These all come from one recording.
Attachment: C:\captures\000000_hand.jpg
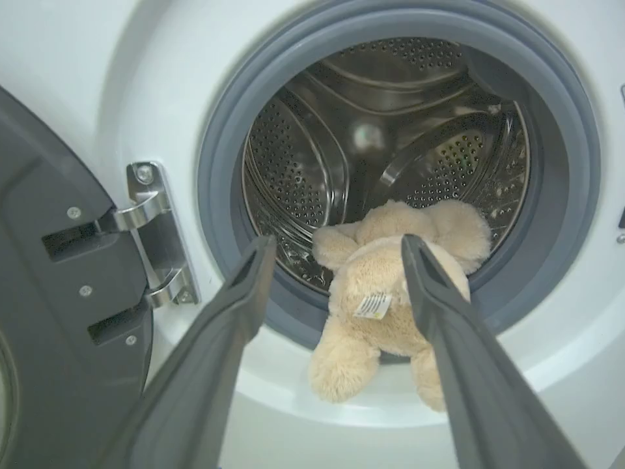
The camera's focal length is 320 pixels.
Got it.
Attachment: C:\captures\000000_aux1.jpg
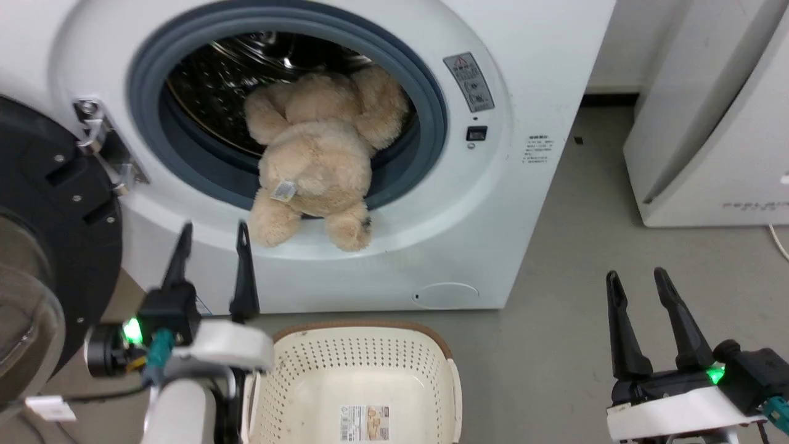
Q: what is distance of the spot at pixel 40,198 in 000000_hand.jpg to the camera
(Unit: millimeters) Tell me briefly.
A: Estimated at 206 mm.
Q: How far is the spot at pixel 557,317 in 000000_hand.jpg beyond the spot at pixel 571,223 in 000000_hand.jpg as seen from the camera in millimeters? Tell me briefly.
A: About 47 mm further away.
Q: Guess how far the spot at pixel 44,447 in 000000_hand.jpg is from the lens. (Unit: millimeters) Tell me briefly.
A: It's 246 mm away.
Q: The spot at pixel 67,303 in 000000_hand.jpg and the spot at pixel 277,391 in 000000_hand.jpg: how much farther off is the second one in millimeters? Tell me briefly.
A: 135 mm more distance.
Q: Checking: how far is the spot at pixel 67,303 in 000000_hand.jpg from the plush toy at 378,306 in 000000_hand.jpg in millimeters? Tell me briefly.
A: They're about 231 mm apart.
